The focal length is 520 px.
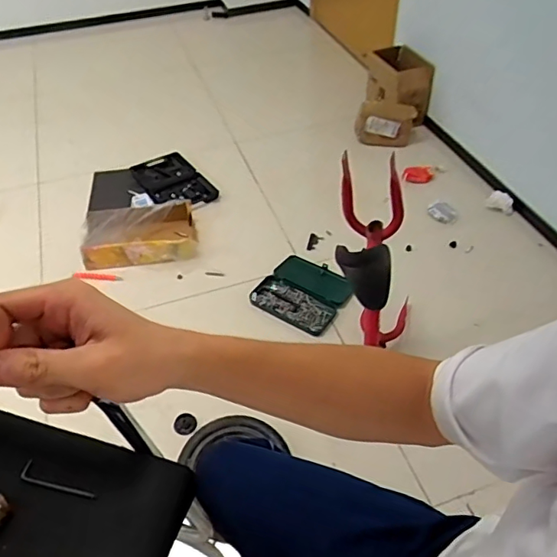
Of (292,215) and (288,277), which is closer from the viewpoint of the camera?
(288,277)

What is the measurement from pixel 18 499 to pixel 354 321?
0.964 metres

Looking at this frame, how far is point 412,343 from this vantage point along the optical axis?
4.616ft

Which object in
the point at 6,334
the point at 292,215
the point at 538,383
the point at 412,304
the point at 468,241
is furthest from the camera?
the point at 292,215

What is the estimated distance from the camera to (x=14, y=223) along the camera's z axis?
187.3 centimetres

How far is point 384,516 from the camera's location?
1.980 feet

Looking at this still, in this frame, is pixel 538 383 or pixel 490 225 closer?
pixel 538 383

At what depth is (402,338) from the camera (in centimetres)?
140.5

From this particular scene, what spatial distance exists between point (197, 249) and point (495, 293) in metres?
0.898

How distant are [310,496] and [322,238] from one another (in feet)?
3.741

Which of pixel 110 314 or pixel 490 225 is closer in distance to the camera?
pixel 110 314

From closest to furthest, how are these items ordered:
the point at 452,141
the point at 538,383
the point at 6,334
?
the point at 6,334, the point at 538,383, the point at 452,141

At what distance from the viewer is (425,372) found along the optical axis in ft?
1.366

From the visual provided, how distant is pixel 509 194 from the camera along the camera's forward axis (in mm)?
1769

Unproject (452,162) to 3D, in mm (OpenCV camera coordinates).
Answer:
(632, -421, 1898)

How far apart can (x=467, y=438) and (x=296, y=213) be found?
1853mm

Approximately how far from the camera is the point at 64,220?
96.46 inches

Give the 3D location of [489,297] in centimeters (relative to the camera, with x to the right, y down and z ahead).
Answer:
(60.1, 5.3, 149.1)

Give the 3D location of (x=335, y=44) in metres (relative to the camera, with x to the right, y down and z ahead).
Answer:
(0.265, -1.088, 2.435)

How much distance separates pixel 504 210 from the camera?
5.753 ft

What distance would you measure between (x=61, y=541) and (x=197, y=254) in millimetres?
1055

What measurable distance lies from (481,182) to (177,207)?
1.048 m

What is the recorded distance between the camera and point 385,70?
2.018m
